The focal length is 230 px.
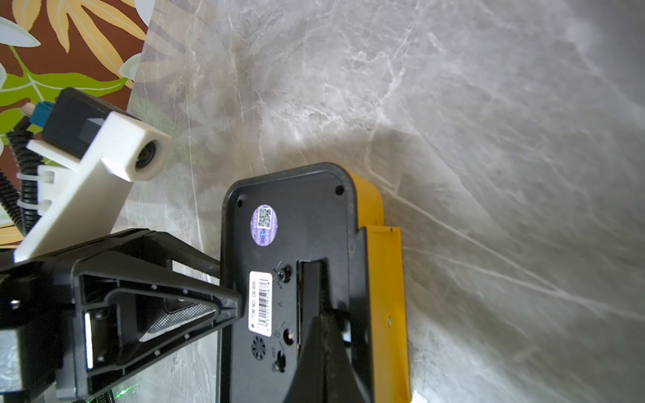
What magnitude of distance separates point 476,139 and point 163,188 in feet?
1.11

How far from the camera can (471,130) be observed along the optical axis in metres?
0.12

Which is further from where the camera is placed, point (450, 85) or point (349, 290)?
point (450, 85)

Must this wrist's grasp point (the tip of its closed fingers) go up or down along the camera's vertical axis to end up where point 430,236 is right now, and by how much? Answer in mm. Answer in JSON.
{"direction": "up", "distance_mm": 33}

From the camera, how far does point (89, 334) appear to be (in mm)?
112

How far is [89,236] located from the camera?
144mm

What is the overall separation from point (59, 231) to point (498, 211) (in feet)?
0.75

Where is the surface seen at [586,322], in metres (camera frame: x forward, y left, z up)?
(0.088, -0.103, -0.044)

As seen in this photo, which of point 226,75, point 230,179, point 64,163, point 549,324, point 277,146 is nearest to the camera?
point 549,324

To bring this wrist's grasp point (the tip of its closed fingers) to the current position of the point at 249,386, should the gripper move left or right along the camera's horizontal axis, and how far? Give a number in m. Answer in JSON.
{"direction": "left", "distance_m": 0.042}

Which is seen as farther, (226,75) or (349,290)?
(226,75)

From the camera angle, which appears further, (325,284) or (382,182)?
(382,182)

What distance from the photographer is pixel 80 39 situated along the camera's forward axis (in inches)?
14.85

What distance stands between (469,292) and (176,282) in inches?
6.07

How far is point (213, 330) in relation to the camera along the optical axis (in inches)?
5.39

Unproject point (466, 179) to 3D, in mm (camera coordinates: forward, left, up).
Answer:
(114, -73, 10)

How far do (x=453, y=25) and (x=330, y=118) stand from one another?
0.08 metres

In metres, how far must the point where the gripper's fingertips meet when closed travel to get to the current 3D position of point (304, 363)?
0.03

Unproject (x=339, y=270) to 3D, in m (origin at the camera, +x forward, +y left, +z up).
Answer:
(0.106, -0.009, -0.031)

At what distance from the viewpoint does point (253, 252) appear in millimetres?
140

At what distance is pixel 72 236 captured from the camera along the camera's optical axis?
133 mm

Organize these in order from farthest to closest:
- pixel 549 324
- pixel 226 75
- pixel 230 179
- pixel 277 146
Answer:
pixel 226 75, pixel 230 179, pixel 277 146, pixel 549 324

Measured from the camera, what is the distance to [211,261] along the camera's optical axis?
6.51 inches

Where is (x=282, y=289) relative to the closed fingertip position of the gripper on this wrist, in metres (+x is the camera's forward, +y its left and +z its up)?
(0.030, 0.022, 0.005)

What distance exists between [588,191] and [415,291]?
8.1 centimetres

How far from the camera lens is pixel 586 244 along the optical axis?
0.09 metres
